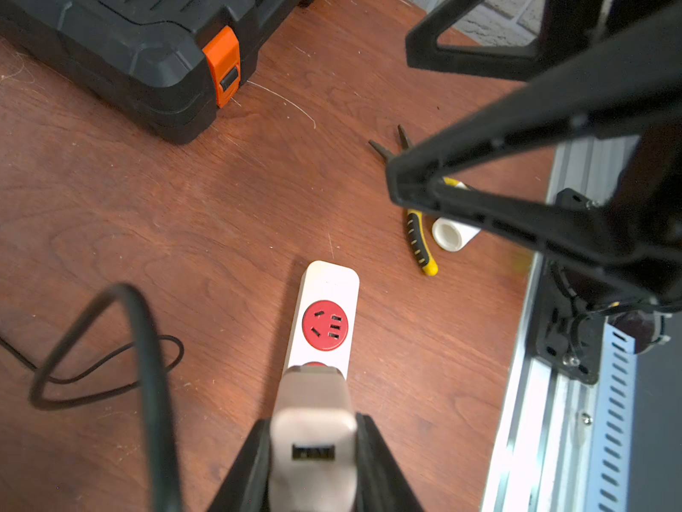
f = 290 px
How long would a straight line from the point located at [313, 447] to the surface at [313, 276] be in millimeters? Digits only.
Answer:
172
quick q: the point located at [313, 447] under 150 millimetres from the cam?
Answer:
yes
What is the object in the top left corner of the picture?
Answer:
It is a black hard plastic case with an orange latch.
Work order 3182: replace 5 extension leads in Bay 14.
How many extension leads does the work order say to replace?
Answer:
5 extension leads
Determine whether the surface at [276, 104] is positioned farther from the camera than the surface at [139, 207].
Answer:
yes
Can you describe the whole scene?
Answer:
The view looks down on a reddish-brown wood-look surface with a white power strip that has red sockets, a pair of yellow and black pliers, a small white cylindrical item and a black case. Black gripper parts and a dark cable are close to the camera, and a pale item is at the bottom of the view. A metal frame runs along the right side.
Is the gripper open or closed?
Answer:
The gripper looks closed around a pale object at the bottom of the picture.
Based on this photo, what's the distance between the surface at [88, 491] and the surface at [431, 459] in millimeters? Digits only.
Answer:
262
